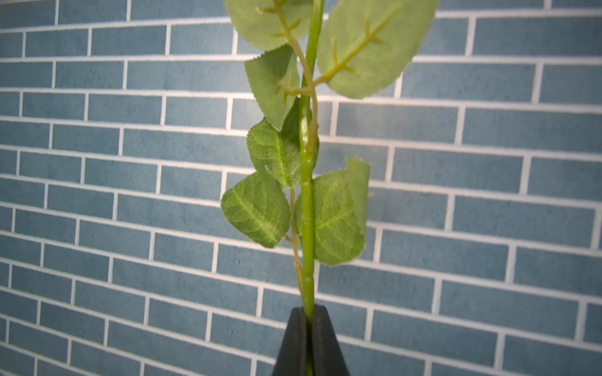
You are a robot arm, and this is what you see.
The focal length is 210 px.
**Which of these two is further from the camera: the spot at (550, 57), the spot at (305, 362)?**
the spot at (550, 57)

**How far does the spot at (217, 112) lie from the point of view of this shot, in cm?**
26.3 centimeters

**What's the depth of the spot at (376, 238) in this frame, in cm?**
23.1 centimeters

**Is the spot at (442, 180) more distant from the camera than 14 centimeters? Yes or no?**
yes

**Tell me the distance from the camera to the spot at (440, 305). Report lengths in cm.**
22.2 centimeters

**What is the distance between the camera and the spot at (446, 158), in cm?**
21.9 centimeters

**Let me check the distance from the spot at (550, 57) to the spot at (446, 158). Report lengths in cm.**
12.6 centimeters

